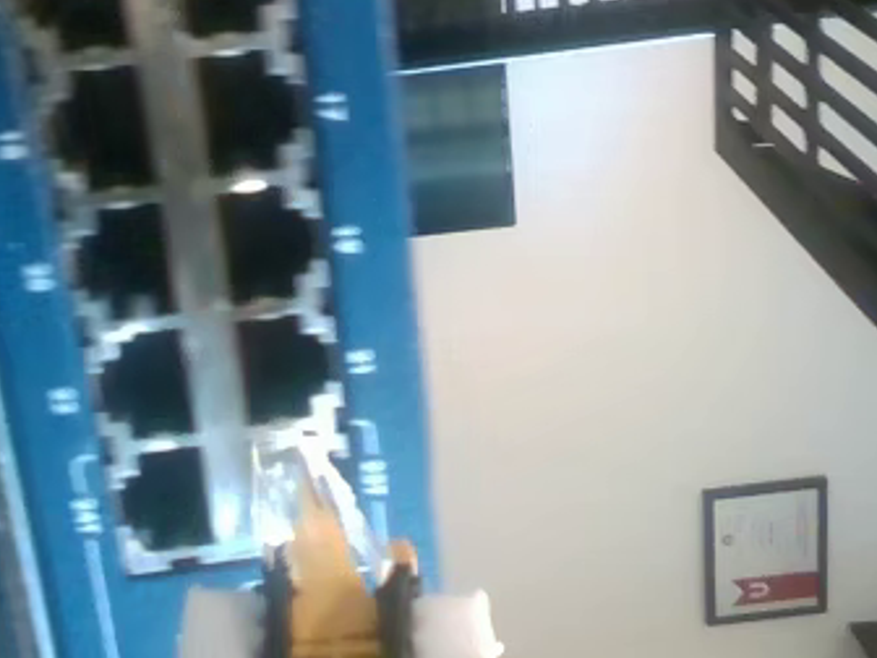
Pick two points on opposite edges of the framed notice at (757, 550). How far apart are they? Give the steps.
Physical size ≈ 29.6 cm
Edges: (706, 550), (826, 550)
Size in pixels = 826 - 706 = 120 px
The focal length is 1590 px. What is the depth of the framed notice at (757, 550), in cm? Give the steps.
Distance = focal length × physical size / size in pixels = 1590 × 29.6 / 120 = 392.2 cm
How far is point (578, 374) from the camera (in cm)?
347.4
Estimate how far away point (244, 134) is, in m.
0.157
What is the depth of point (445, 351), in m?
3.412
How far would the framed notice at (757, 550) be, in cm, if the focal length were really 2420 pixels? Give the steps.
Distance = focal length × physical size / size in pixels = 2420 × 29.6 / 120 = 596.9 cm
